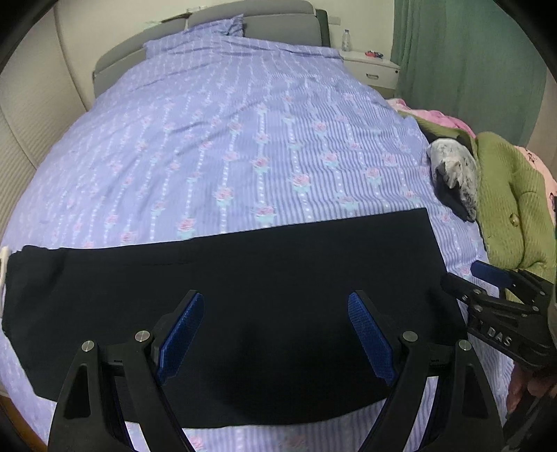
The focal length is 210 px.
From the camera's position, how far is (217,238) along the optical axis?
23.3 centimetres

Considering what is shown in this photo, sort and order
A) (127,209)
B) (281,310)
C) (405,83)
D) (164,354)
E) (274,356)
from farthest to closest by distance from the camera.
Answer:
(405,83)
(127,209)
(281,310)
(274,356)
(164,354)

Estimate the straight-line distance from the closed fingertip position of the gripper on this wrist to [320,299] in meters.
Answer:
0.079

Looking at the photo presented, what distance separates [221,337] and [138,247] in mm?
157

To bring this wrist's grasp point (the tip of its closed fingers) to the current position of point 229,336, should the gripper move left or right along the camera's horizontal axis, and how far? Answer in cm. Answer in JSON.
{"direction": "left", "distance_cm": 4.3}

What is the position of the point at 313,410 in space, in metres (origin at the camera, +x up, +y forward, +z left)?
(-0.153, 0.141, -0.033)

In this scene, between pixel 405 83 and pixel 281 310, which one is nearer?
pixel 281 310

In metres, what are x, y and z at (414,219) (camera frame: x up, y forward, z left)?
(0.021, 0.228, -0.172)

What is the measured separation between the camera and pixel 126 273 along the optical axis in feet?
0.689

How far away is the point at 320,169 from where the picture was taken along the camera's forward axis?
0.927 ft

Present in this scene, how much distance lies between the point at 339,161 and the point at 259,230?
6.37 inches

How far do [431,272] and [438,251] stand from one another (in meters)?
0.032

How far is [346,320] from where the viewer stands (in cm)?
18.1

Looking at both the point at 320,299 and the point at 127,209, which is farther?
the point at 127,209

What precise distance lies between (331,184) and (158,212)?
236mm

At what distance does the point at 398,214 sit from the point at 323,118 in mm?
234

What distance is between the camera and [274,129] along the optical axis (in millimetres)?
339

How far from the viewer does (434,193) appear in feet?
0.845

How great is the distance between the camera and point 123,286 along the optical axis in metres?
0.201

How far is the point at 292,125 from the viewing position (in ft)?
1.119

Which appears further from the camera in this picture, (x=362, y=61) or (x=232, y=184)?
(x=362, y=61)

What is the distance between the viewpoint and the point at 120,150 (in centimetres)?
36.4

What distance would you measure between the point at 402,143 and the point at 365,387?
380 millimetres

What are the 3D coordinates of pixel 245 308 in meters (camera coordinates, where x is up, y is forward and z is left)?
(-0.067, 0.192, 0.029)

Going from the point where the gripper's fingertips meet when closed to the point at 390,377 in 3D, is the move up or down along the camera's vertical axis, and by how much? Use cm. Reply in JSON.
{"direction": "down", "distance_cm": 1.8}

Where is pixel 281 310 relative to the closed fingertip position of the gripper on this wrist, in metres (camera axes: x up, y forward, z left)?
(-0.033, 0.059, -0.005)

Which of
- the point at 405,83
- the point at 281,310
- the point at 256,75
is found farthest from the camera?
the point at 405,83
